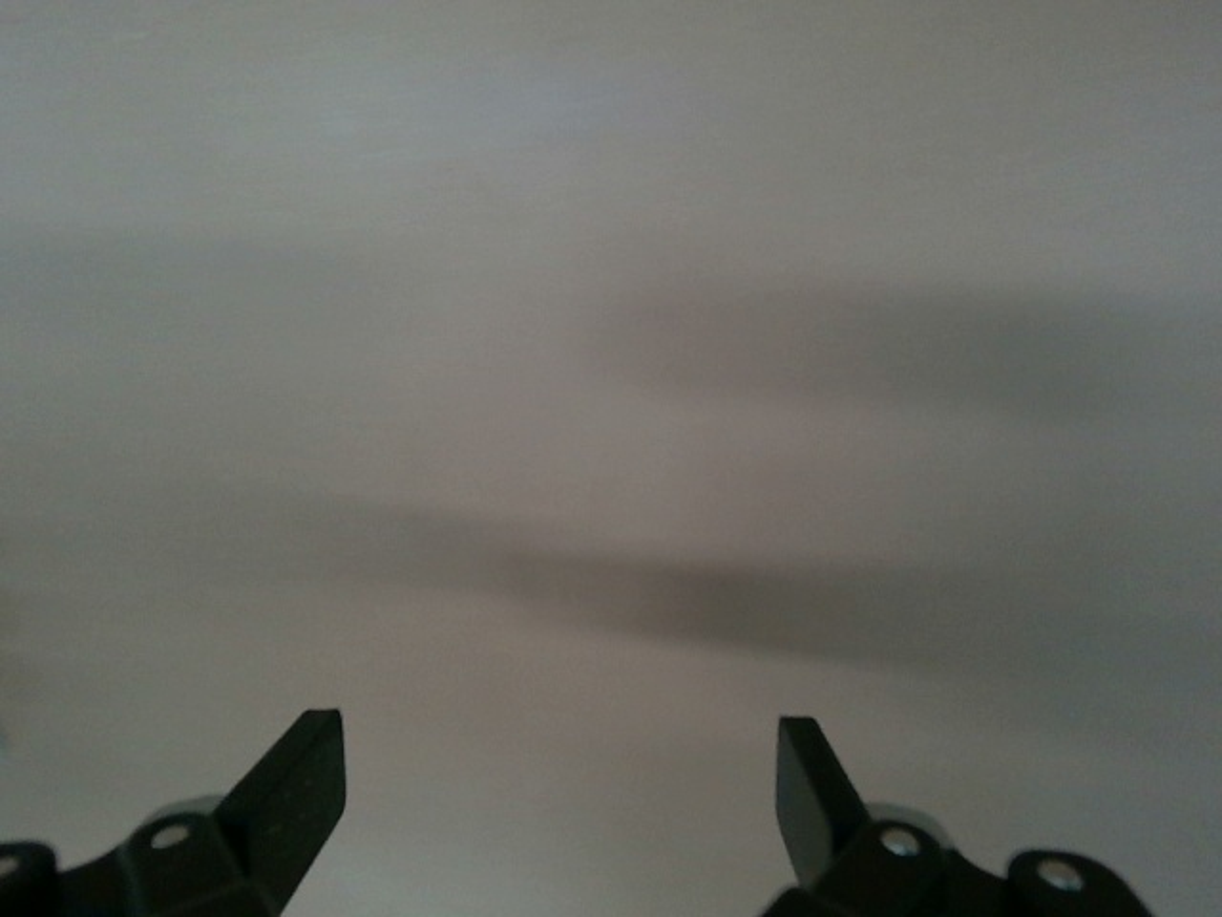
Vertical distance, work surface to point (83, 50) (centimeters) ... 0.0
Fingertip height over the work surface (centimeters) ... 8.7
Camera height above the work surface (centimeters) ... 22.2
